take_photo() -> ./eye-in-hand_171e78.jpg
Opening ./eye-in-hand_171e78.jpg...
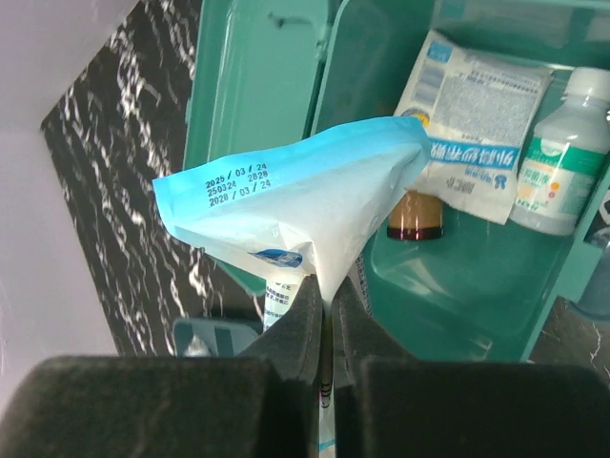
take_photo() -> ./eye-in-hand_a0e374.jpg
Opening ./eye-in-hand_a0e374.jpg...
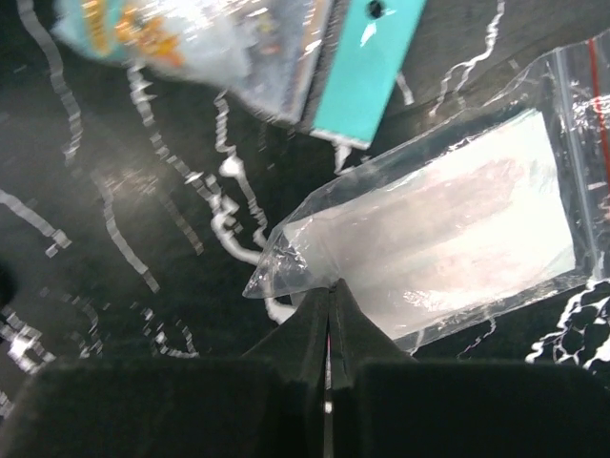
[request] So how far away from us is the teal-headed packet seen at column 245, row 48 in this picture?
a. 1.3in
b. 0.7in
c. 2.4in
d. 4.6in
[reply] d.
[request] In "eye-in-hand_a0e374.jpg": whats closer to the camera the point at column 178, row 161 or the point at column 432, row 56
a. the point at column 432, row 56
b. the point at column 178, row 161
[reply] a.
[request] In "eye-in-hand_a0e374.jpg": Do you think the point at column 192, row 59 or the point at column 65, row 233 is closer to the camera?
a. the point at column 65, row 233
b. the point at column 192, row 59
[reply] b.
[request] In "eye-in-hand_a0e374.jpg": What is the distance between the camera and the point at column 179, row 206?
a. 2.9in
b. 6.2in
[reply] b.
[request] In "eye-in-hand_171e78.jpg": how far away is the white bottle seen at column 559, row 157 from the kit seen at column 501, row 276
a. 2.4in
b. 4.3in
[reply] b.
